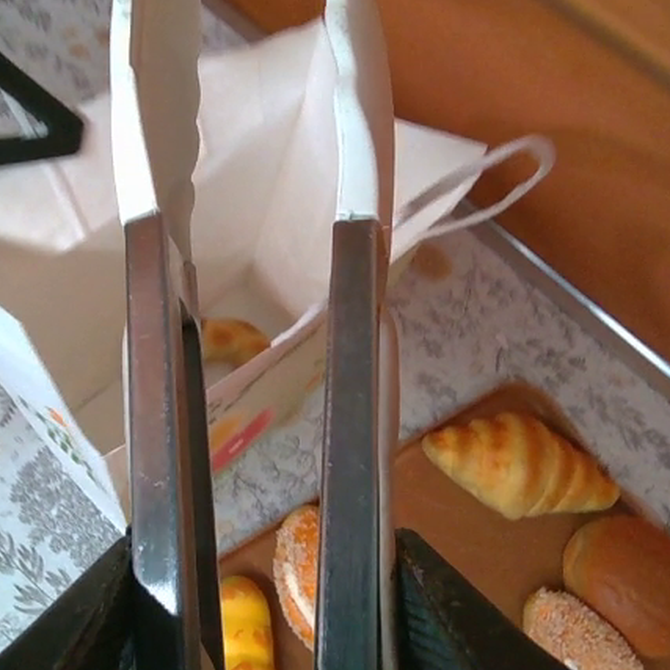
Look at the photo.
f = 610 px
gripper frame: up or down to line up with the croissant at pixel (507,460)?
Down.
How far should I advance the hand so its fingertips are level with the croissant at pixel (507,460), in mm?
288 mm.
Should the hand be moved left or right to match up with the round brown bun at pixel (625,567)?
Right.
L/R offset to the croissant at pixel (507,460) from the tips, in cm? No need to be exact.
18 cm right.
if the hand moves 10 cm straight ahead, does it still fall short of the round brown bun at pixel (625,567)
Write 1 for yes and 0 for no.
1
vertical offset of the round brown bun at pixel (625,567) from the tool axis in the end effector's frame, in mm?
247 mm down.
